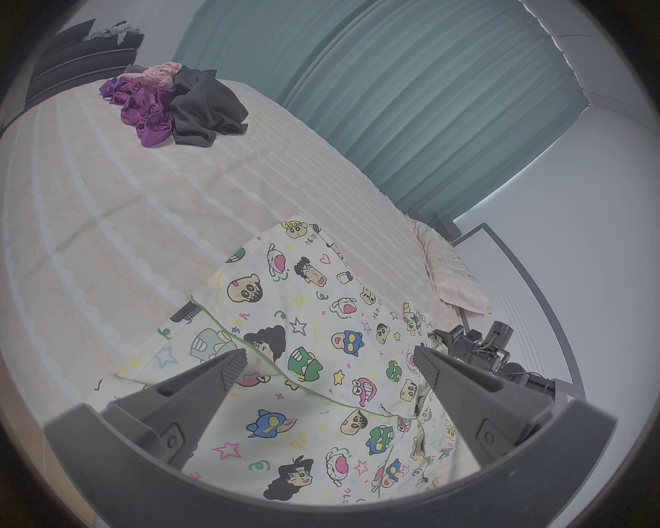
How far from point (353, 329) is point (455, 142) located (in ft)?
5.213

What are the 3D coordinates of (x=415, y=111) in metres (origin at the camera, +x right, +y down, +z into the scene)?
(0.632, -1.104, 0.958)

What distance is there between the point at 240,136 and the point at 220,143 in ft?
0.337

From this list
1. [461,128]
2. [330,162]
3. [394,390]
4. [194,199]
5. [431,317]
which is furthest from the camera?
[461,128]

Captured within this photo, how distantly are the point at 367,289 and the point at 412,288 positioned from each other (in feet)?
0.911

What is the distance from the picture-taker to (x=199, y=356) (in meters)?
0.143

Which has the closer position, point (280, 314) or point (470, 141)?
point (280, 314)

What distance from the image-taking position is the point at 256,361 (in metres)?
0.176

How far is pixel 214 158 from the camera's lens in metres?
0.301

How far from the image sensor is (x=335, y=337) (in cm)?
26.1

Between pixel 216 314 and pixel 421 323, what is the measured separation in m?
0.470

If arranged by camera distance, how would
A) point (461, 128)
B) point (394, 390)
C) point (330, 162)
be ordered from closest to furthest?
point (394, 390) < point (330, 162) < point (461, 128)

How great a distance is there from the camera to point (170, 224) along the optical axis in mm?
185

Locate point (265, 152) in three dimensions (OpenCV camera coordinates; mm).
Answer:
(-180, -320, 442)

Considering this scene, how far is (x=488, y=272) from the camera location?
840mm

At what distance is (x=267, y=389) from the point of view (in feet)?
0.535

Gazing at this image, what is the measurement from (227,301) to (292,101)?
156.0 centimetres

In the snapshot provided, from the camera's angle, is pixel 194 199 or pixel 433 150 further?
pixel 433 150

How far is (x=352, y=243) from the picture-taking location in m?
0.462

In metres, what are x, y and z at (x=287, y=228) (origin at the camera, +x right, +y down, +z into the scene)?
(-0.075, -0.065, 0.319)

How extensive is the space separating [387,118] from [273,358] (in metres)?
1.535

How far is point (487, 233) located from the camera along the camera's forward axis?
0.990 m
